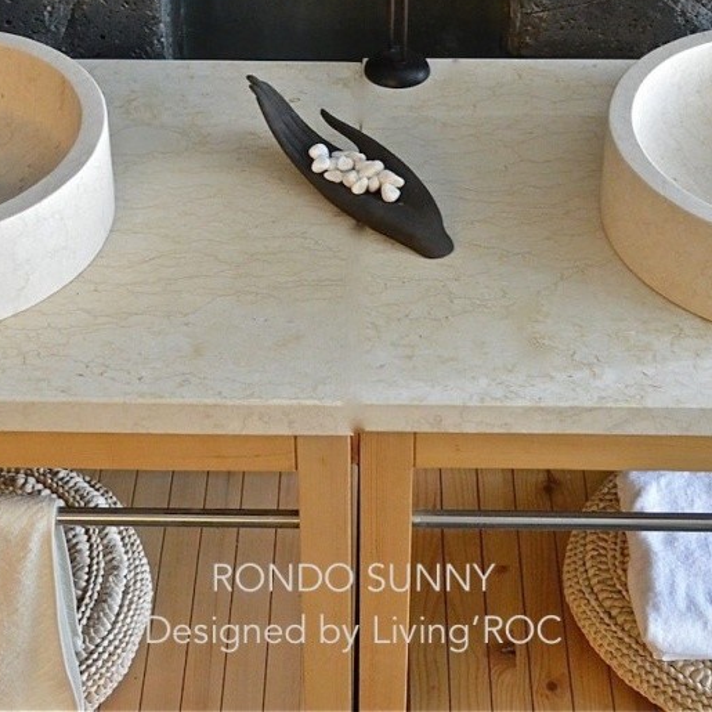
### what depth is the black leaf-shaped dish at
A rough figure will do.
2.2 m from the camera.

### What is the distance between the camera and the surface at (x=527, y=154)? A rough figure will do.
The surface at (x=527, y=154) sits about 2.3 m away.

### I'd like to know the distance between the surface at (x=195, y=321) and the black leaf-shaped dish @ (x=367, y=206). A rough figure will do.
approx 0.2 m

### how far away is the surface at (x=570, y=278) from the camera in this shot
A rough figure will do.
It's 2.1 m away.

### Need depth of the surface at (x=195, y=321) from the camera. A rough figure will do.
I'd estimate 2.1 m.

### For the log: distance between the surface at (x=527, y=154) and the surface at (x=570, y=278)? A rough figure will do.
Approximately 0.2 m.

### How far does the camera sit from the surface at (x=49, y=116)? A rough figure will do.
It's roughly 2.2 m from the lens.

